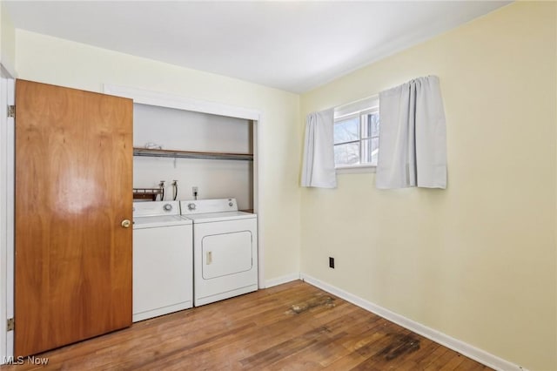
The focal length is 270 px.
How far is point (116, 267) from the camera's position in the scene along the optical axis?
7.53ft

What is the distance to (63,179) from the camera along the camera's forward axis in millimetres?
2090

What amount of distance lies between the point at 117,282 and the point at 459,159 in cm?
293

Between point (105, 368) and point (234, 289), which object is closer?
point (105, 368)

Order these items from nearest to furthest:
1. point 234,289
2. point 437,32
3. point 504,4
point 504,4, point 437,32, point 234,289

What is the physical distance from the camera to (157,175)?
310 centimetres

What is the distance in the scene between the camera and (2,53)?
1.74 metres

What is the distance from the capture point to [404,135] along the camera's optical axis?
2281 mm

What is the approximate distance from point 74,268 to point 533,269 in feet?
10.6

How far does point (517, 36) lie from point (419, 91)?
634mm

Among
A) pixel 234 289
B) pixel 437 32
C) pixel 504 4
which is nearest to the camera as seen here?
pixel 504 4

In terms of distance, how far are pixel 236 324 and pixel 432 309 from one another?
5.46 ft

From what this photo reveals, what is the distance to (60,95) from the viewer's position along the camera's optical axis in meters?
2.08

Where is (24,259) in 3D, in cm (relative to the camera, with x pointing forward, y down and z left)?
(194, 53, 184)

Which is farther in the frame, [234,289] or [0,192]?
[234,289]

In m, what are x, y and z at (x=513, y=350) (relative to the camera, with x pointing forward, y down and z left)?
(1.75, 1.07, -1.53)

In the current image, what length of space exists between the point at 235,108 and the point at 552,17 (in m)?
2.59

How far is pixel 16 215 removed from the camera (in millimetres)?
1921

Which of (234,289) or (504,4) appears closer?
(504,4)

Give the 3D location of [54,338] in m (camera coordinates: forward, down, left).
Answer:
(2.04, 1.16, 1.70)

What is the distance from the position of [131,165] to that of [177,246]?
2.88 feet

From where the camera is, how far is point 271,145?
11.0 feet

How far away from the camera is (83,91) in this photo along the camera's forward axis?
2.17 metres
